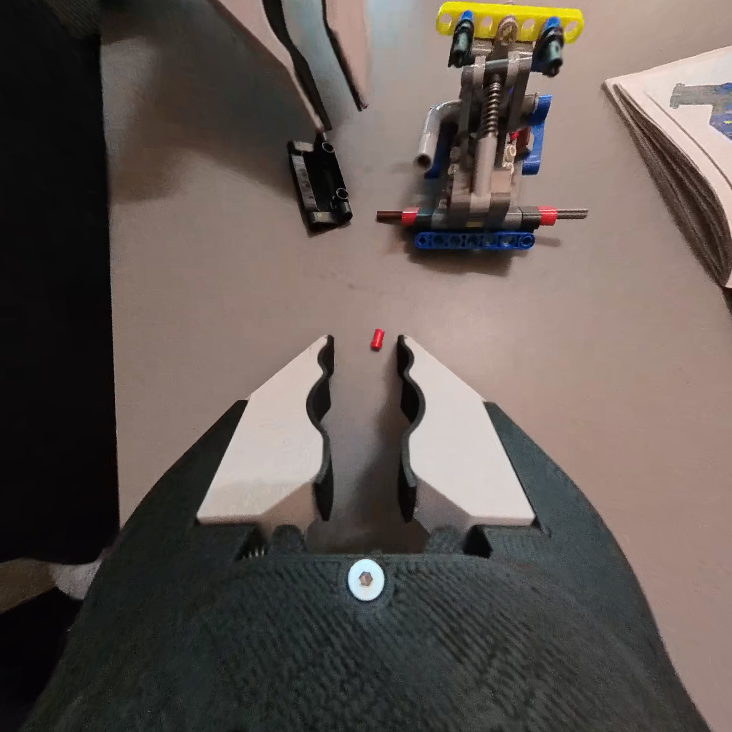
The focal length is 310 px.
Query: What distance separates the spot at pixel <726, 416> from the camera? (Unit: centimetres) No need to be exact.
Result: approximately 14 cm
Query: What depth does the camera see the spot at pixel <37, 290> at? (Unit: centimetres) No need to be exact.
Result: approximately 15 cm
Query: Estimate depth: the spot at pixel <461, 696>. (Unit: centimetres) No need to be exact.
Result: approximately 4 cm
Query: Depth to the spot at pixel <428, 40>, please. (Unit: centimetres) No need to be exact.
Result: approximately 20 cm
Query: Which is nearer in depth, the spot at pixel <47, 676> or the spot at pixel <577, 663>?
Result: the spot at pixel <577, 663>
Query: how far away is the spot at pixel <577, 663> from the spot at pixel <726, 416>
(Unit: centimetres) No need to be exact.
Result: approximately 17 cm
